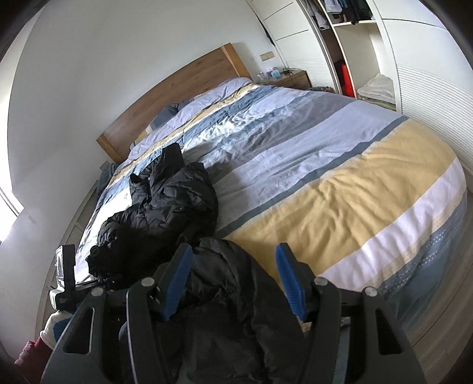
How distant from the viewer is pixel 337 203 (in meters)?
0.29

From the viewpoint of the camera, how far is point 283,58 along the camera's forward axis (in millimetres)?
1587

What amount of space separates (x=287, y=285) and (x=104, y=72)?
2.37 meters

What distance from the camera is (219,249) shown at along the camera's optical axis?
0.946 ft

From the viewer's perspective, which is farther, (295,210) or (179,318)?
(295,210)

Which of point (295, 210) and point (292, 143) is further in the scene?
point (292, 143)

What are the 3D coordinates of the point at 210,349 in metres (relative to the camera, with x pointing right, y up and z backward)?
(-0.028, -0.177, -0.157)

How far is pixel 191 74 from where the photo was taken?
1.53 m

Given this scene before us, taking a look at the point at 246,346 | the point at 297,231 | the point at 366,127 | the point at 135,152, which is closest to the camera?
the point at 246,346

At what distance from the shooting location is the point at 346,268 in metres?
0.22

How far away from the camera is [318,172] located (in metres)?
0.36

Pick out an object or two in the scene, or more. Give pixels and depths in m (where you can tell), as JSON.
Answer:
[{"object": "open wardrobe", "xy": [370, 59]}, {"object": "jacket", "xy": [165, 207], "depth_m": 0.396}, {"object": "wooden headboard", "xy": [178, 97], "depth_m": 1.642}, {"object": "cuff", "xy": [100, 257], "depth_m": 0.289}, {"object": "nightstand", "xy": [292, 78], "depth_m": 1.470}, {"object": "striped quilt", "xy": [355, 177], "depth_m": 0.301}]

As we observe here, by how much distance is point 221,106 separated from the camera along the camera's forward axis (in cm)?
127.2

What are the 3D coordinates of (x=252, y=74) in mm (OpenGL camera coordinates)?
(204, 1407, -1696)

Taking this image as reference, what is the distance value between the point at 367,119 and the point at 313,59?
1380 millimetres

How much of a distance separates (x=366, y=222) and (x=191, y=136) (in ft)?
3.37

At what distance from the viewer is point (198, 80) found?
5.197 feet

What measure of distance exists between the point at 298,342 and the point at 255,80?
2.18m
